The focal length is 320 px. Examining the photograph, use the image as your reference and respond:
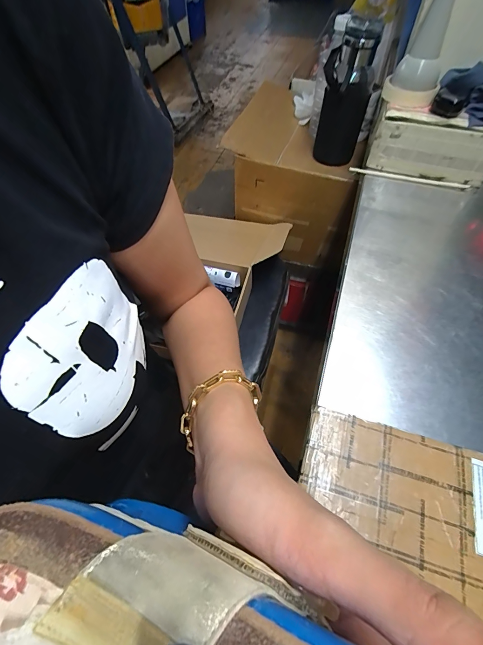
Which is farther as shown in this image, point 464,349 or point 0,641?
point 464,349

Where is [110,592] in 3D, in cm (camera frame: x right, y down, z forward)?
(-3.6, 7.5, 8.9)

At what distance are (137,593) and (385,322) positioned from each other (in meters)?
0.371

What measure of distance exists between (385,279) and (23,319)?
1.348ft

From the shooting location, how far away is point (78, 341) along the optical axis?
0.556ft

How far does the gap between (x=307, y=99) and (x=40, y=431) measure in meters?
0.999

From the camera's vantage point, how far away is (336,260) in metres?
0.907

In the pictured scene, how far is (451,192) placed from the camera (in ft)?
1.814

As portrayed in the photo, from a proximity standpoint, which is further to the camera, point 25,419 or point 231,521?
point 25,419

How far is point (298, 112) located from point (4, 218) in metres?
0.927

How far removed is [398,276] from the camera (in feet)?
1.423

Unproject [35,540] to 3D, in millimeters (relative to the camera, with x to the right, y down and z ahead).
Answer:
(-63, 67, 98)

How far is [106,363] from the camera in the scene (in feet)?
0.611

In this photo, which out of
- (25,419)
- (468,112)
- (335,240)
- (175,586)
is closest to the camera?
(175,586)

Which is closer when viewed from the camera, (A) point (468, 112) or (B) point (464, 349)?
(B) point (464, 349)

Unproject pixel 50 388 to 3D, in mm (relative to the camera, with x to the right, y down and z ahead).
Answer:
(-100, 34, 167)

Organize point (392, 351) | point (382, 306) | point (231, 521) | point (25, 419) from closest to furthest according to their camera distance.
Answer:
point (231, 521) < point (25, 419) < point (392, 351) < point (382, 306)

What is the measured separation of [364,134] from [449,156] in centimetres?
35.2

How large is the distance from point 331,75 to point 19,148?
66.0 centimetres

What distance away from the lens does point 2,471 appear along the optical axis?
16.1cm

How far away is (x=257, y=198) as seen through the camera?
32.29 inches

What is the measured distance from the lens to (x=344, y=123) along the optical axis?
0.679 meters

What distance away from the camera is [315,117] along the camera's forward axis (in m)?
0.791
